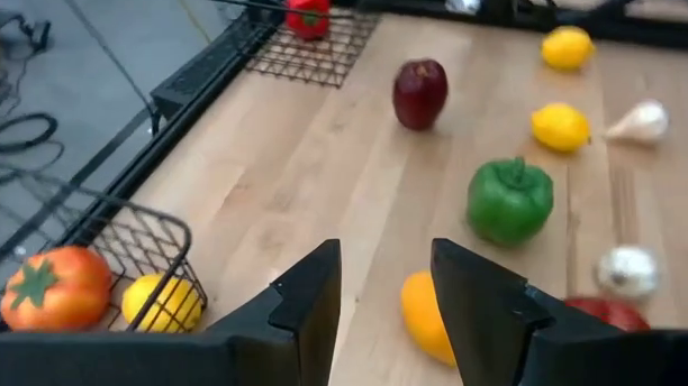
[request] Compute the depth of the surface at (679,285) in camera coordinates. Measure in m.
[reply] Approximately 0.337 m.
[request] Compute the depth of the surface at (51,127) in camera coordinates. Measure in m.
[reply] Approximately 1.861 m.
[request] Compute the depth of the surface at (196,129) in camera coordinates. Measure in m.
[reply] Approximately 0.508 m.
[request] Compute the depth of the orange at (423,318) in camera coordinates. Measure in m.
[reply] Approximately 0.287 m.
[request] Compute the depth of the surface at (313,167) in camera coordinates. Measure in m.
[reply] Approximately 0.455 m.
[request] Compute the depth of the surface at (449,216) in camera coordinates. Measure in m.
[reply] Approximately 0.400 m.
